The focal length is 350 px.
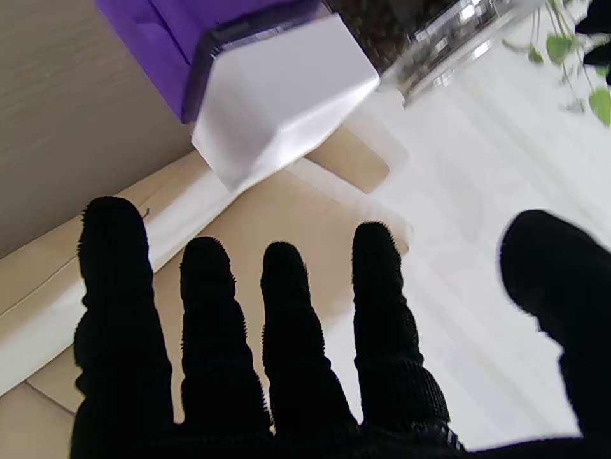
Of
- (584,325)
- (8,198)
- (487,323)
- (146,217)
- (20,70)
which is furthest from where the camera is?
(487,323)

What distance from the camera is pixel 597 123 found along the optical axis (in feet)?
2.202

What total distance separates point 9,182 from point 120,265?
0.269m

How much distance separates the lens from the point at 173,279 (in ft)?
1.373

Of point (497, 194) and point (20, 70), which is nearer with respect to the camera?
point (20, 70)

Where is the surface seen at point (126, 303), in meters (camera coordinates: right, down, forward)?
(-0.045, 0.018, 0.084)

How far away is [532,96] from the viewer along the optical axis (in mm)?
650

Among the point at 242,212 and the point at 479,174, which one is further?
the point at 479,174

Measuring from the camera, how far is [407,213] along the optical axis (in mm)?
511

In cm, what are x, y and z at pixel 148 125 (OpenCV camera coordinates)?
(-15.7, -10.4, 33.9)

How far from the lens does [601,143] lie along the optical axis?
25.93 inches

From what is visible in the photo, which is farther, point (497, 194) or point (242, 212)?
point (497, 194)

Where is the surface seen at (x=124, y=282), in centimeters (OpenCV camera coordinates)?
(-4.6, 1.3, 8.6)

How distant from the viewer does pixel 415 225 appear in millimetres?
509

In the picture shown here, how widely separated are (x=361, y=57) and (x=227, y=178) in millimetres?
67

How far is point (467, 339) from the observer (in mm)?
478

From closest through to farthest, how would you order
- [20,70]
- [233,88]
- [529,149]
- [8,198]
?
[233,88] < [20,70] < [8,198] < [529,149]

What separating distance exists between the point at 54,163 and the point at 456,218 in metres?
0.505

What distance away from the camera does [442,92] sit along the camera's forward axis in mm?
596

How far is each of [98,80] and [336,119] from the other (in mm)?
197

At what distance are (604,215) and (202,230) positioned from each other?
663 millimetres

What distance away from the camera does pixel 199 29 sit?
10.4cm

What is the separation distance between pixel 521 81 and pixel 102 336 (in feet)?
2.576
